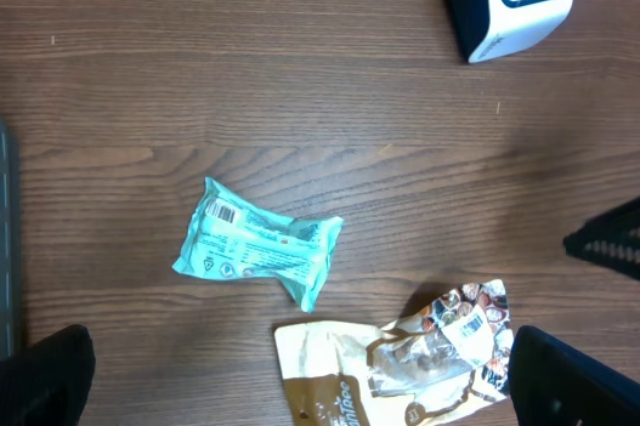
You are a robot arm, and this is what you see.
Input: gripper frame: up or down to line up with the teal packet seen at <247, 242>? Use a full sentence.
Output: For pointing at the teal packet seen at <247, 242>, the required vertical shift in gripper coordinates is down.
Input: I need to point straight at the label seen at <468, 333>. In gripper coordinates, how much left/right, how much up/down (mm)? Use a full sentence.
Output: The alignment correction needed for the label seen at <468, 333> in the end effector's frame is 159 millimetres right and 190 millimetres down.
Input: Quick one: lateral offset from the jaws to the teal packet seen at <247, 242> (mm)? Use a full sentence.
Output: The left/right gap between the gripper fingers and the teal packet seen at <247, 242> measures 40 millimetres left.
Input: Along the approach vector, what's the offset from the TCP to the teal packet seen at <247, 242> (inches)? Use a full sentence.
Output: The axial distance from the jaws to the teal packet seen at <247, 242> is 8.3 inches.
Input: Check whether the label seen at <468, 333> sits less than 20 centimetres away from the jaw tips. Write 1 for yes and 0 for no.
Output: 0
